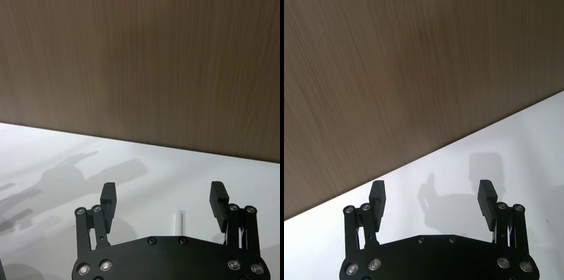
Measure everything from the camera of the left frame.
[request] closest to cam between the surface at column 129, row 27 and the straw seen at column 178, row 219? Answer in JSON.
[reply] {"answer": "straw seen at column 178, row 219"}
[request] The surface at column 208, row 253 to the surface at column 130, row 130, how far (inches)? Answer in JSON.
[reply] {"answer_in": 14.8}
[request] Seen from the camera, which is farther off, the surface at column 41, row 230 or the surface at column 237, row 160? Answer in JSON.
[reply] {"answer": "surface at column 237, row 160"}
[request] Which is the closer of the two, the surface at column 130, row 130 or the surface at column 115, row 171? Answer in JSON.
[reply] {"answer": "surface at column 115, row 171"}
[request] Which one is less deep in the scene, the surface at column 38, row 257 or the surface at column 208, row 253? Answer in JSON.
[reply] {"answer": "surface at column 208, row 253"}
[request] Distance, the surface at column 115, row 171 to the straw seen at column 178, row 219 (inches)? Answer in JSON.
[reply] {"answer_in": 5.6}
